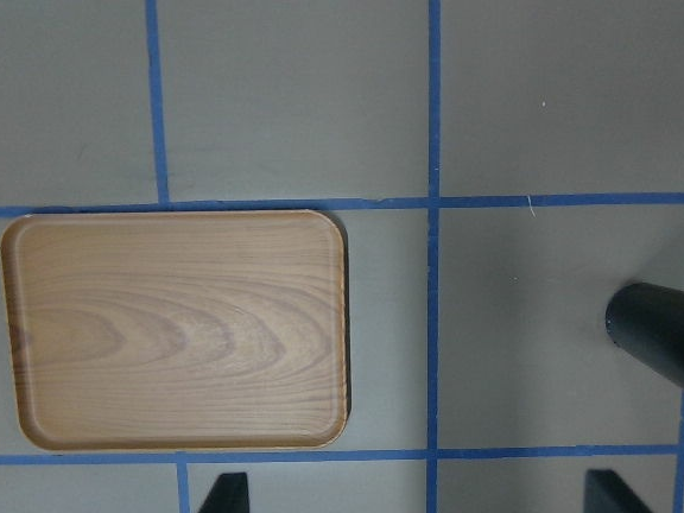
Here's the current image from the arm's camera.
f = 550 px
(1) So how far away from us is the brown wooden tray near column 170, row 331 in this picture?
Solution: 0.510 metres
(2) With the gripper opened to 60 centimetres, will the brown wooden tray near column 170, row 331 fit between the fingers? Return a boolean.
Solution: true
